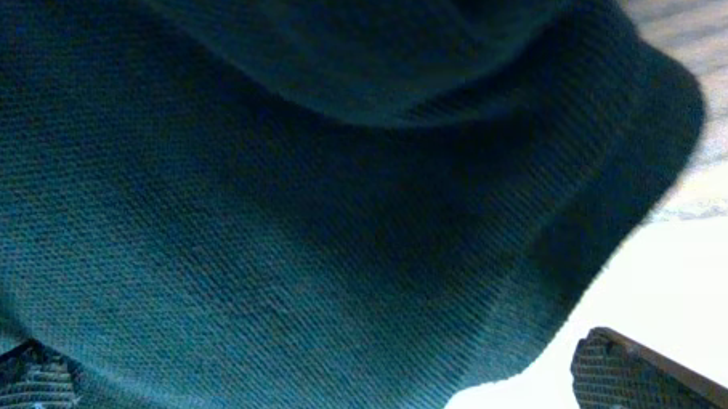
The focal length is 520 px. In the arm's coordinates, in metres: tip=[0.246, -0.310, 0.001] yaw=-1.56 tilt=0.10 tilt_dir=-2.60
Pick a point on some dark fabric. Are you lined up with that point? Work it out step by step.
Dark fabric: pixel (230, 156)
Where the gripper would land: (323, 356)
Offset right in the image ≈ -0.015 m
Offset up in the image ≈ 0.038 m
Image right, in the arm's axes = (cos(yaw), sin(yaw)) = (cos(-1.56), sin(-1.56)) = (0.011, -1.000)
Image up, in the arm's axes = (-sin(yaw), cos(yaw)) = (1.000, 0.011)
Move = offset right × image right + offset up × image up = -0.015 × (0.011, -1.000) + 0.038 × (1.000, 0.011) = (0.038, 0.015) m
Target = tip + move = (0.246, -0.310) + (0.038, 0.015) = (0.284, -0.295) m
Distance to move = √(0.038² + 0.015²) = 0.041 m
Lined up (within 0.02 m)? 0.041 ≥ 0.02, so no
